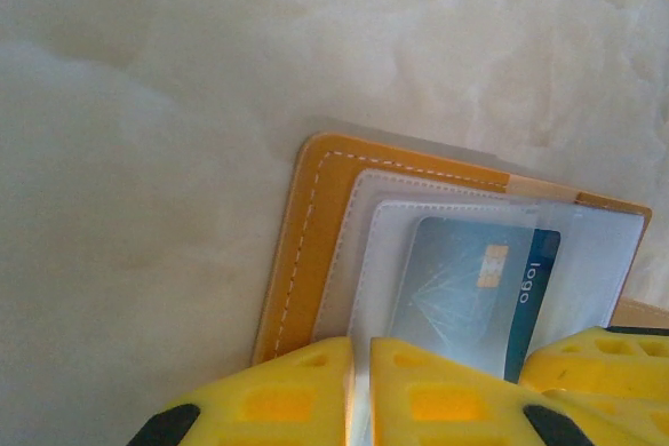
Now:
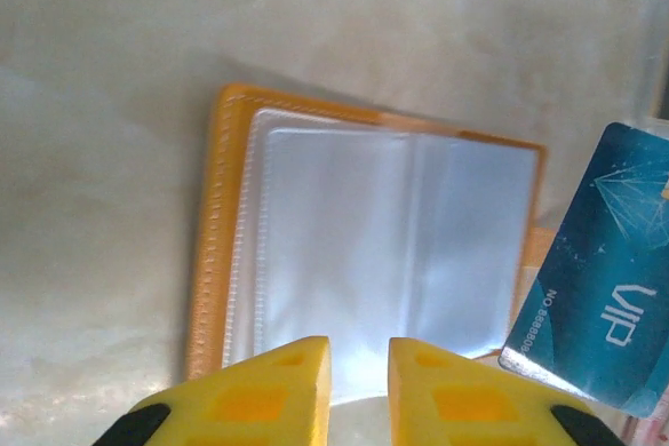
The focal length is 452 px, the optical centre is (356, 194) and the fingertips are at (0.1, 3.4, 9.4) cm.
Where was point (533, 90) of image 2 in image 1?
[668, 123]
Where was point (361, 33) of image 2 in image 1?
[543, 48]
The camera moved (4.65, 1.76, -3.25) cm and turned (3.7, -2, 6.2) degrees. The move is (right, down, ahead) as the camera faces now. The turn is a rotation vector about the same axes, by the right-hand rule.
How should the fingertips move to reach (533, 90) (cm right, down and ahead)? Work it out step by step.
Match in image 1: (668, 123)
Lens distortion: small
With the camera's turn undone = (668, 123) rotated by (-3.7, 2, -6.2) degrees = (680, 117)
Disparity in x = 680 - 533 = 147 px
Pixels from centre = 680 - 356 = 324 px
Depth = (focal length * move right - pixels from centre * move ahead) / disparity = (452 * 4.65 - 324 * (-3.25)) / 147 = (2101.8 - (-1053)) / 147 = 3154.8 / 147 = 21.5 cm
Right of the camera = (x - centre x) * depth / focal length = (533 - 356) * 21.5 / 452 = 8.4 cm
Down from the camera = (y - centre y) * depth / focal length = (90 - 194) * 21.5 / 452 = -4.9 cm
From the fingertips = (right, down, depth) - fingertips = (8.4, -4.9, 21.5) - (0.1, 3.4, 9.4) = (8.3, -8.3, 12.1) cm
Would the fingertips close on that exact spot? no
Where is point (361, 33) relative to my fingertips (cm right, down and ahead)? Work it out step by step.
Match in image 1: (543, 48)
Lens distortion: small
With the camera's turn undone = (543, 48) rotated by (-3.7, 2, -6.2) degrees = (542, 58)
Disparity in x = 542 - 361 = 181 px
Pixels from centre = 542 - 356 = 186 px
Depth = (focal length * move right - pixels from centre * move ahead) / disparity = (452 * 4.65 - 186 * (-3.25)) / 181 = (2101.8 - (-604.5)) / 181 = 2706.3 / 181 = 15.0 cm
Right of the camera = (x - centre x) * depth / focal length = (361 - 356) * 15.0 / 452 = 0.2 cm
Down from the camera = (y - centre y) * depth / focal length = (33 - 194) * 15.0 / 452 = -5.3 cm
From the fingertips = (right, down, depth) - fingertips = (0.2, -5.3, 15.0) - (0.1, 3.4, 9.4) = (0.1, -8.7, 5.6) cm
Would the fingertips close on that exact spot? no
